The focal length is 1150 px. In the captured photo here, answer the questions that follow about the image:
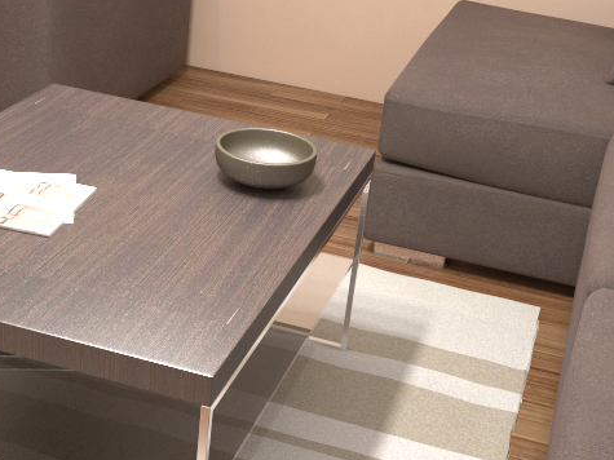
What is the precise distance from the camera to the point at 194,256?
2126 millimetres

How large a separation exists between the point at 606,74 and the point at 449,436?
137cm

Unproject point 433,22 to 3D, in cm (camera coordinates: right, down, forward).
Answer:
(52, -85, 467)

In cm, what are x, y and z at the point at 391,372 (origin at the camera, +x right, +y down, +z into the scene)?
(21, 36, 288)

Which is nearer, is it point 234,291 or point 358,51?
point 234,291

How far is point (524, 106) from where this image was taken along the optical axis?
322 centimetres

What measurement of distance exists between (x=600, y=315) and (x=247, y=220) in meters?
0.71

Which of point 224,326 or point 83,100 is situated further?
point 83,100

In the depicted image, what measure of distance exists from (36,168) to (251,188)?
455 mm

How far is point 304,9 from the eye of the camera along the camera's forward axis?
480 cm

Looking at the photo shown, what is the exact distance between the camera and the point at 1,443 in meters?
2.02

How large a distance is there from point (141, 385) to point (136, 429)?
1.07 feet

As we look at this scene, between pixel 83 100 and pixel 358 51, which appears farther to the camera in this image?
pixel 358 51

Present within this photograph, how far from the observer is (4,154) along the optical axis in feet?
8.09

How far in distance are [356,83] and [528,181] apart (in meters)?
1.72

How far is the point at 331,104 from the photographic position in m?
4.78

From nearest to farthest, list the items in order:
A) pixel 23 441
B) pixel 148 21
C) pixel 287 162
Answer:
pixel 23 441
pixel 287 162
pixel 148 21

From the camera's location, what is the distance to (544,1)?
177 inches

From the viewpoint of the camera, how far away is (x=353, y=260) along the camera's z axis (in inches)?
112

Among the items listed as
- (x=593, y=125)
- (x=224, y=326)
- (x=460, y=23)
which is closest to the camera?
(x=224, y=326)

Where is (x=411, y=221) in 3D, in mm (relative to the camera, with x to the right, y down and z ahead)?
(311, -25, 3414)

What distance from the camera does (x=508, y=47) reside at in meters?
3.64

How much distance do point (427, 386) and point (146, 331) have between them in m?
1.15
